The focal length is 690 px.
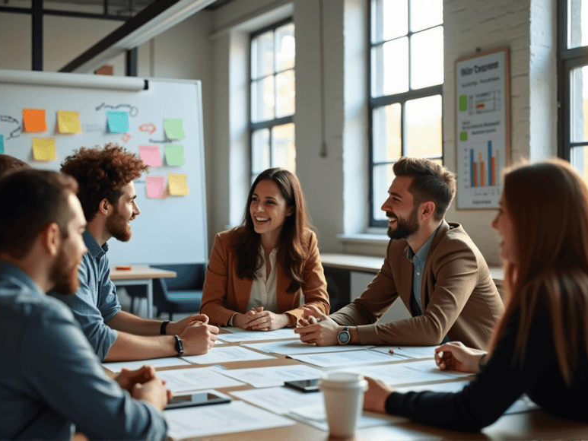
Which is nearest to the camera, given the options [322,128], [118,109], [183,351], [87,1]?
[183,351]

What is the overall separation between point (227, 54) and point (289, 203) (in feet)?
15.3

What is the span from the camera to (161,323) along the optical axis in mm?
2286

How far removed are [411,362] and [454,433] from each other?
24.0 inches

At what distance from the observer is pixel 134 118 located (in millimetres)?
4570

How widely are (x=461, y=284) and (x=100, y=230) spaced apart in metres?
1.16

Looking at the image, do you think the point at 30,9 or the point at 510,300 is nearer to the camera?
the point at 510,300

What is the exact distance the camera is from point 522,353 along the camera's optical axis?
120 centimetres

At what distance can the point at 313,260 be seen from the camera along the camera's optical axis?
2859 millimetres

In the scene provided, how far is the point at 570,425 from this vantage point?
131cm

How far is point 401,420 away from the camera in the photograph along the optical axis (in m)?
1.31

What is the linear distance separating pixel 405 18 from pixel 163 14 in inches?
88.8

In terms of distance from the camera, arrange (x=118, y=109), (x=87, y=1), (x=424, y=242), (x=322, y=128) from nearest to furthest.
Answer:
(x=424, y=242), (x=118, y=109), (x=322, y=128), (x=87, y=1)

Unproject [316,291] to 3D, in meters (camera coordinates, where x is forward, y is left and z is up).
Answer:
(2.78, -0.09, -0.29)

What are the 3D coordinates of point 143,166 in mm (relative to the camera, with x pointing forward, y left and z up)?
(2321, 512, 185)

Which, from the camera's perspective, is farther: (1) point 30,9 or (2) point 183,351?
(1) point 30,9

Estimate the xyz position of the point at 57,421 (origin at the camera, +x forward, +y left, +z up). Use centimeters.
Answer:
(113, 39, -33)

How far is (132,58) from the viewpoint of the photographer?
5036mm

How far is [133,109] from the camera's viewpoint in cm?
458

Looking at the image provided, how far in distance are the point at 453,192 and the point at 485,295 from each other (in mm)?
407

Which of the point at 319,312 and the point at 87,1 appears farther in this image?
the point at 87,1

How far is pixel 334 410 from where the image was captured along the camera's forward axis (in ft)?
3.92

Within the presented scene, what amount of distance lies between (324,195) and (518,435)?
15.1ft
